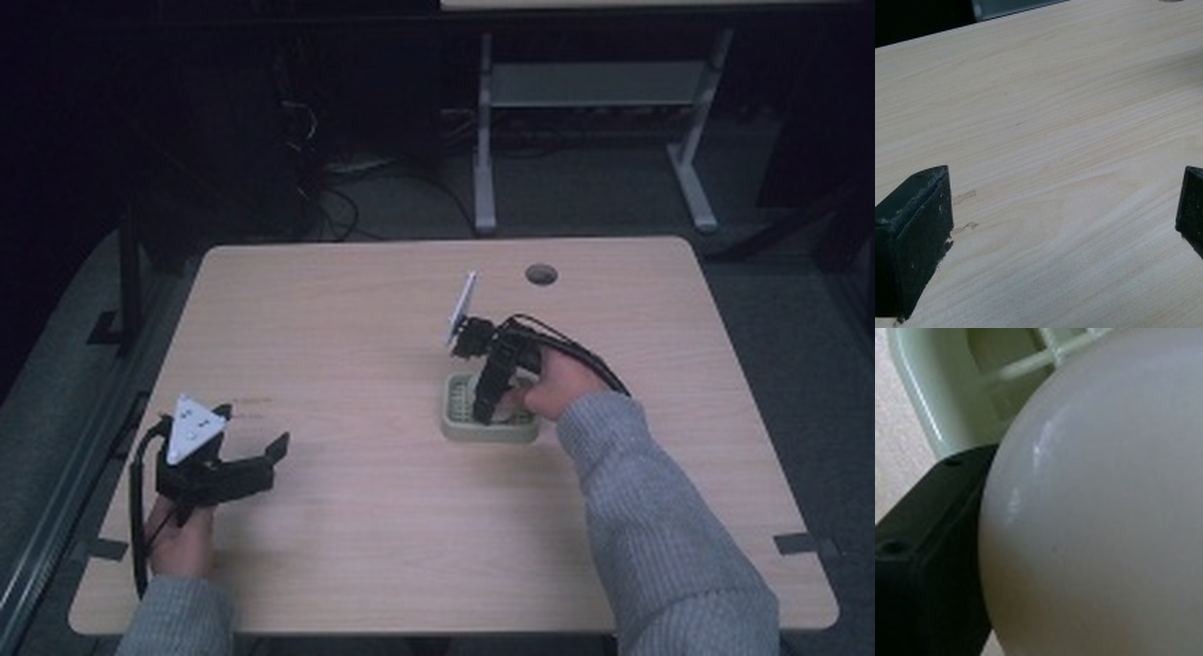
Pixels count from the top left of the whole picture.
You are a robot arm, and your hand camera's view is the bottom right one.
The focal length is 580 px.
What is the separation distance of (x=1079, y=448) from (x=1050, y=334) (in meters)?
0.046

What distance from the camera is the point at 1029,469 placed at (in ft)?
0.242

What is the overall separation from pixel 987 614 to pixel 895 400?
2.65 inches

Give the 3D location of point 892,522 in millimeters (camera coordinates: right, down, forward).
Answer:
(-18, 4, 77)

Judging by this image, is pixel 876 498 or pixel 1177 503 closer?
pixel 1177 503

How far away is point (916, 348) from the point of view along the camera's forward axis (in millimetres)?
98

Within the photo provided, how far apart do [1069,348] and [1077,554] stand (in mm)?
51

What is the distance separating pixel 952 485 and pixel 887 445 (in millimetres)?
62

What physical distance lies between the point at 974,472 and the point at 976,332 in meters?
0.035

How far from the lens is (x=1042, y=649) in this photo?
0.260 feet

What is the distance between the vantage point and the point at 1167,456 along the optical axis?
69mm

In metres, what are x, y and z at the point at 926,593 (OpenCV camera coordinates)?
(-0.013, 0.012, 0.071)

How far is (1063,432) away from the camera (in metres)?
0.071

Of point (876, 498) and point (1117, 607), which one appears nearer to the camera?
point (1117, 607)

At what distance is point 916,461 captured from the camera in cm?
14.2

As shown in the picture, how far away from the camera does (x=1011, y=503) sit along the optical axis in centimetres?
7.6

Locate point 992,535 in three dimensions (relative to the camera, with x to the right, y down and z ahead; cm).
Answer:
(-0.6, 0.6, 7.9)

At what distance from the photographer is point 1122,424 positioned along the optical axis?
6.9 centimetres

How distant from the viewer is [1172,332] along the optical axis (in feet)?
0.222

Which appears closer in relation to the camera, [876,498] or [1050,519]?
[1050,519]
